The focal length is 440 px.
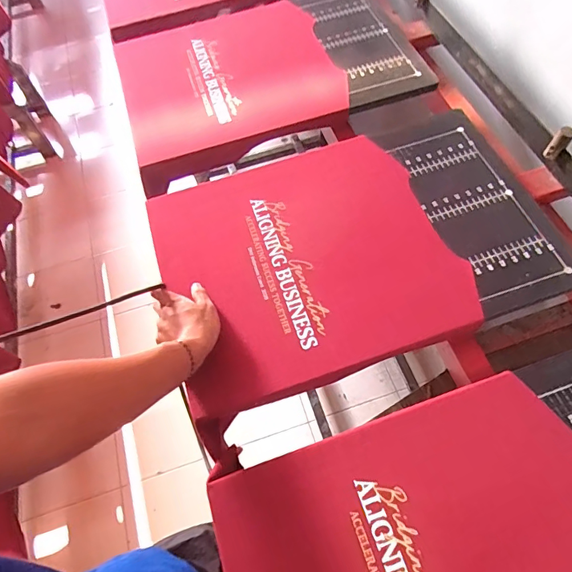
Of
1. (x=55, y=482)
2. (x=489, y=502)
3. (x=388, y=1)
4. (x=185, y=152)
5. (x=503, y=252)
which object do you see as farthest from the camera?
(x=55, y=482)

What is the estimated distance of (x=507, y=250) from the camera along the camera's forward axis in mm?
655

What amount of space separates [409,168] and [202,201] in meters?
0.364

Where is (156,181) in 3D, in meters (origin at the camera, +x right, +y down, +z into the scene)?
(-0.256, -0.207, 0.878)

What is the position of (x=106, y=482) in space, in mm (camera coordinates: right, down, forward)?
(-573, 631, 1386)

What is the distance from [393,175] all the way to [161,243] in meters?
0.408

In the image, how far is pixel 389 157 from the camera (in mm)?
767

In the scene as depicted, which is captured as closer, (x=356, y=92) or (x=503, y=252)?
(x=503, y=252)

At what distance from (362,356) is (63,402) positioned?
1.199 feet

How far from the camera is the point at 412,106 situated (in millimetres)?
856

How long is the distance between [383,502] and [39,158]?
259.9cm

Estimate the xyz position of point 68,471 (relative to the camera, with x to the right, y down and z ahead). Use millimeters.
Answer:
(-680, 581, 1361)

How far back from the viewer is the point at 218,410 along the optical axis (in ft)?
1.894

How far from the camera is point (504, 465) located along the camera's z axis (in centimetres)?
50.6

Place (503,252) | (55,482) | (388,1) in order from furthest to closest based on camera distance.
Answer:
(55,482) > (388,1) > (503,252)

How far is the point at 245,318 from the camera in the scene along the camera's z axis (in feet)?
2.075

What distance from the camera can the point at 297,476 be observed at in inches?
20.55

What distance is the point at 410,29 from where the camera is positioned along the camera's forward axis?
3.451 ft

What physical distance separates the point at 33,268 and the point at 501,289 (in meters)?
2.006

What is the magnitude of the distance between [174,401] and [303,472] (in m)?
0.958

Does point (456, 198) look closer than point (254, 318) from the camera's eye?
No

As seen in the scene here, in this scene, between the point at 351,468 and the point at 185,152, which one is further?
the point at 185,152

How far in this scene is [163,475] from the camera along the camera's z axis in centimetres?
137.8
